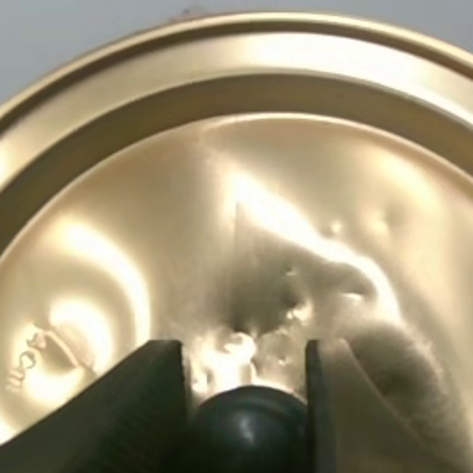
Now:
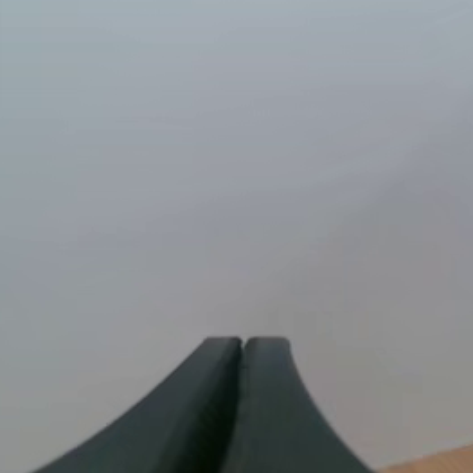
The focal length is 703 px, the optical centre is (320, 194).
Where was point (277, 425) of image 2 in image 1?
on the gripper
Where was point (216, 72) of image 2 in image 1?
hidden
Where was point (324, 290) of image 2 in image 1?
hidden
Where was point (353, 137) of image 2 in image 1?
hidden
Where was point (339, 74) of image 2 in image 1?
hidden
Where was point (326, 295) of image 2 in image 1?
hidden
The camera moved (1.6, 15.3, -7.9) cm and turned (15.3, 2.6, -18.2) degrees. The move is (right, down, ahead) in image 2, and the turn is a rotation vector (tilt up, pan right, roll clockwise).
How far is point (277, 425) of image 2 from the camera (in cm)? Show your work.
Same point in image 1: it moves with the camera, so can't triangulate
Depth by eye ≈ 8.7 cm
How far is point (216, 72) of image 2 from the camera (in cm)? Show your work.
Same point in image 1: hidden, so can't triangulate
Depth by eye ≈ 50.6 cm
